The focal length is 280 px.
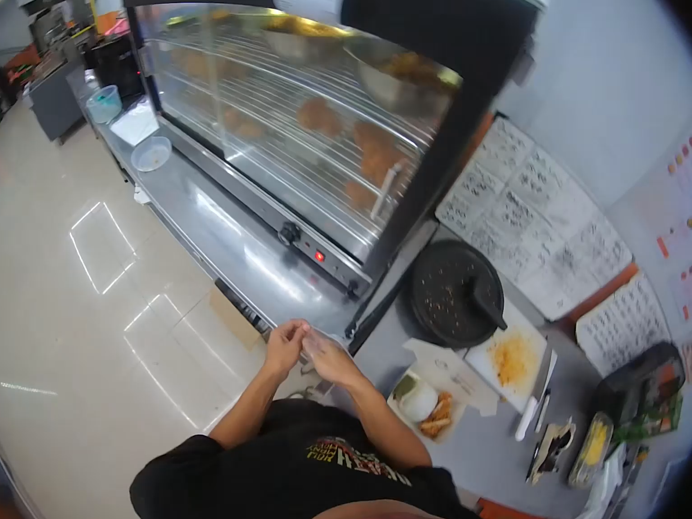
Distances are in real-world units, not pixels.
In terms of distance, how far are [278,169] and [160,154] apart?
1.760ft

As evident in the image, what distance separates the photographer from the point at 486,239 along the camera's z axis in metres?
0.771

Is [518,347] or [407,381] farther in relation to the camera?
[518,347]

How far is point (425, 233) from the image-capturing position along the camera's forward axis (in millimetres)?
829

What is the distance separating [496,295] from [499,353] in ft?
0.545

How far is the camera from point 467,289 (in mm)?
696

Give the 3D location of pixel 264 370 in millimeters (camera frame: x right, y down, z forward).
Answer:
(-138, 195, 440)

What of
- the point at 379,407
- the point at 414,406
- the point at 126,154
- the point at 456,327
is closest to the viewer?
the point at 379,407

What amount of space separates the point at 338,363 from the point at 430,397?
0.274m

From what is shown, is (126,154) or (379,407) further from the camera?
(126,154)

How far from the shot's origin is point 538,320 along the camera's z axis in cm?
76.6

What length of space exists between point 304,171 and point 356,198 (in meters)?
0.142

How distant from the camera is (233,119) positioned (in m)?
0.605

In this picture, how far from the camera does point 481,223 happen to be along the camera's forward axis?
75.5cm

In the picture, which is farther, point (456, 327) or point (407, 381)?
point (456, 327)

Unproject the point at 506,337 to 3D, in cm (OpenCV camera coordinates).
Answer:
(47.8, 22.7, 69.7)

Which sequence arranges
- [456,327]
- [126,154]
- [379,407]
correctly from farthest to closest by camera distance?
[126,154], [456,327], [379,407]

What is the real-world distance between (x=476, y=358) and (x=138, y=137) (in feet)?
4.584

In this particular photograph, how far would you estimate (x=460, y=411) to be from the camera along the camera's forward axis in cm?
54.5

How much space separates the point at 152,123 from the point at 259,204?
75.0cm

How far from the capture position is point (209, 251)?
3.245 ft

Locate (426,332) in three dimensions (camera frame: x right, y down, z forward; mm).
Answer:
(198, 174, 635)

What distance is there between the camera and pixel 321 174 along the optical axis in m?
0.594
